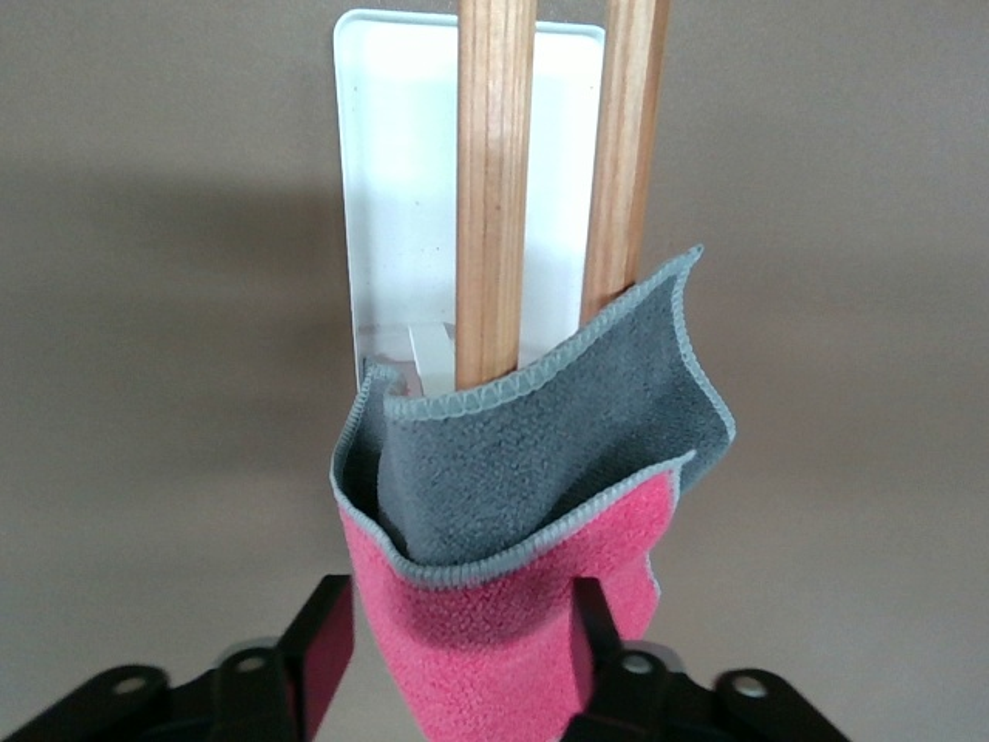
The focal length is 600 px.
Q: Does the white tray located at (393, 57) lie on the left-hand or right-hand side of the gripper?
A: left
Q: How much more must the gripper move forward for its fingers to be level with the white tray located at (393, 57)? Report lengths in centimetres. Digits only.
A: 6.5
